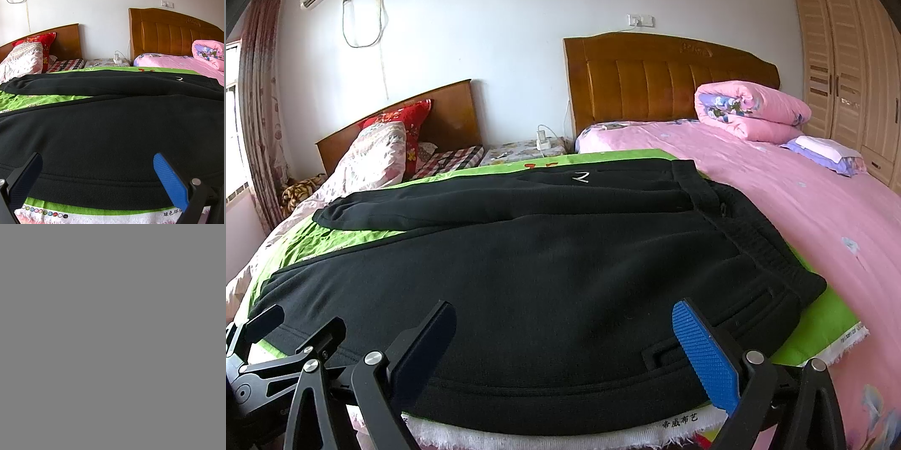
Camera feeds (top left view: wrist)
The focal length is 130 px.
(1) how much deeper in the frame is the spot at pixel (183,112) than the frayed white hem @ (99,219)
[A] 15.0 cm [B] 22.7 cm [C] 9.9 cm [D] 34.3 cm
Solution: A
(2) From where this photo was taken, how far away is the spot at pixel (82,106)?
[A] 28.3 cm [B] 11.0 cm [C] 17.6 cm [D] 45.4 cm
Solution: A
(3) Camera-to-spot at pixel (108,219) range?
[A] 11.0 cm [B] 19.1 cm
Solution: A
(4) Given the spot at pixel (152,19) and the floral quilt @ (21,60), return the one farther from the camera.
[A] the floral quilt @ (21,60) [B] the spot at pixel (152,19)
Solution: B
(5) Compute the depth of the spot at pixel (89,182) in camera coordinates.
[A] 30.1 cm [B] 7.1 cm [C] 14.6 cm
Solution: C
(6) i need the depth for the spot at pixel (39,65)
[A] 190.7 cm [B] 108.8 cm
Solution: B
